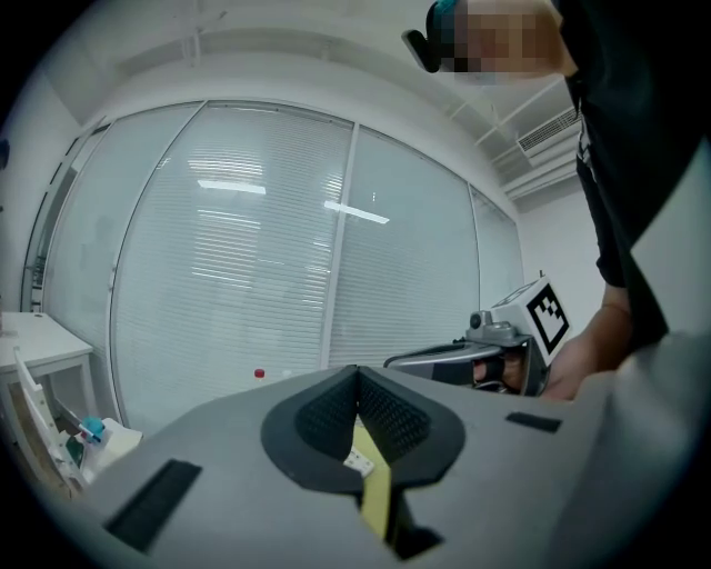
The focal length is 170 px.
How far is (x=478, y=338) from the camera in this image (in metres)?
0.164

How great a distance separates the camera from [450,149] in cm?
126.0

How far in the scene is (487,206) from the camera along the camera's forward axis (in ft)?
4.484

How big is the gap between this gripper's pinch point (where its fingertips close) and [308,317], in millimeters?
642

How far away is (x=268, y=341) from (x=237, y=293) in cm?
23.9

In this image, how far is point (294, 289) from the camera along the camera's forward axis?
699 mm

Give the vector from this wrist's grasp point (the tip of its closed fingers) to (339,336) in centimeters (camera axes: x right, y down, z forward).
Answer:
(-8.3, 18.3, 62.0)

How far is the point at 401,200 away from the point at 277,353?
3.483ft

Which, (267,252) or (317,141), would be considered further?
(317,141)

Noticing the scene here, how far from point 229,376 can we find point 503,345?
0.874 meters

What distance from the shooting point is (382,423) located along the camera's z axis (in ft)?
0.250

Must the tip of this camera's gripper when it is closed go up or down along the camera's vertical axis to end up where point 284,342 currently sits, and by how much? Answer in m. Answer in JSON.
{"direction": "down", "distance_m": 0.200}

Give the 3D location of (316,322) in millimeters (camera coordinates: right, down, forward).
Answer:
(-177, 173, 716)

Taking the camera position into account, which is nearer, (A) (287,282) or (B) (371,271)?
(A) (287,282)

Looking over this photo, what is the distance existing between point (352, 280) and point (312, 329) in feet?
0.943

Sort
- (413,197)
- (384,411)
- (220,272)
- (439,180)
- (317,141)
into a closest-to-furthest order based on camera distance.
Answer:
(384,411)
(220,272)
(317,141)
(413,197)
(439,180)

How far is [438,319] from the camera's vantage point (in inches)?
36.66

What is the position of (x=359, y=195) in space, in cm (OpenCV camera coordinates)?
(1.8, -48.5, 85.1)

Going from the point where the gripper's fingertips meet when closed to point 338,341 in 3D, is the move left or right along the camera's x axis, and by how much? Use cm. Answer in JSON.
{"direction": "left", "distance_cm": 8.8}

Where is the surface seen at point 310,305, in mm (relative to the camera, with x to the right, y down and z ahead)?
(-200, 94, 715)

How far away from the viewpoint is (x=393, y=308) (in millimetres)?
837

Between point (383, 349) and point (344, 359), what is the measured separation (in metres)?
0.202

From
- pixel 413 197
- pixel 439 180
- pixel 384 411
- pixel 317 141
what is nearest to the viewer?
pixel 384 411

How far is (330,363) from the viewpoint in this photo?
2.301 feet

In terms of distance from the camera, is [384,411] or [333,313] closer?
[384,411]

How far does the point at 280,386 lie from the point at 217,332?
745 mm

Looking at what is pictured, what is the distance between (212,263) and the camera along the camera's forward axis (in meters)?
0.583
